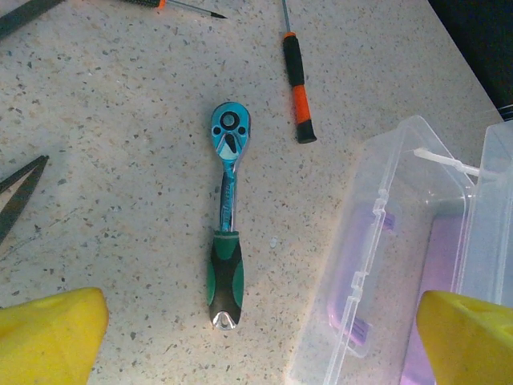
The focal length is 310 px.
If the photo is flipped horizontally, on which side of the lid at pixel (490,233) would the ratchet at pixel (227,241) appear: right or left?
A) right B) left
A) right
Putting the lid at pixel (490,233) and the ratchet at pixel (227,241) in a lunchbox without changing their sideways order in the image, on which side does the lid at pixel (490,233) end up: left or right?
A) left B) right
B) right
